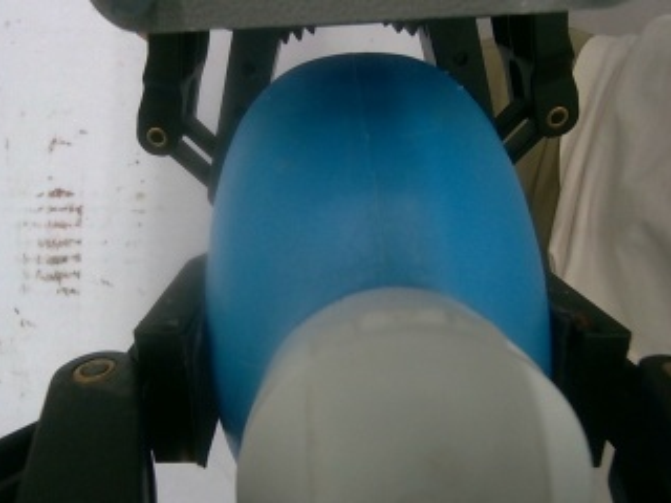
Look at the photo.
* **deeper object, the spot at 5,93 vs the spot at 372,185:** spot at 5,93
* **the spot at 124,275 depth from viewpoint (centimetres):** 30
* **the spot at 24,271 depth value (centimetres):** 30
